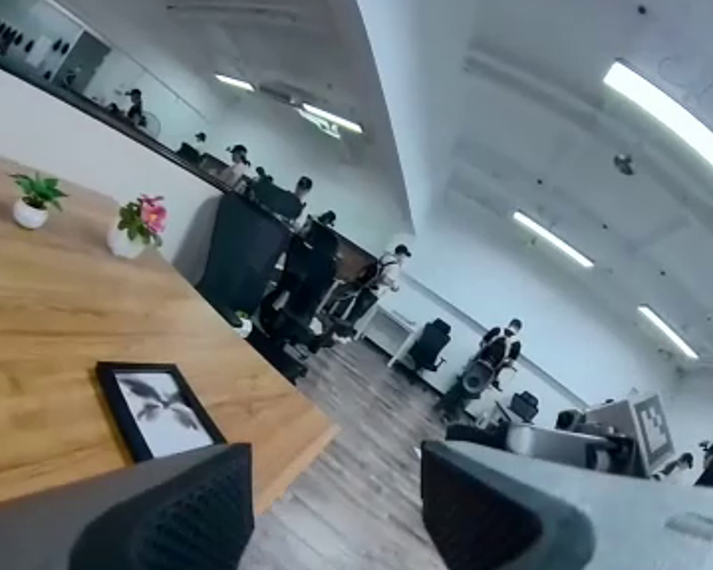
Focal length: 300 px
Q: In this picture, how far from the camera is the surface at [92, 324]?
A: 0.32 meters.
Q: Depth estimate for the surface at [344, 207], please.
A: 5.03 meters.
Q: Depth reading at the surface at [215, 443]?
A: 0.30 meters.
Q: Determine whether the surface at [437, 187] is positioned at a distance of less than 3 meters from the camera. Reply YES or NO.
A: NO.
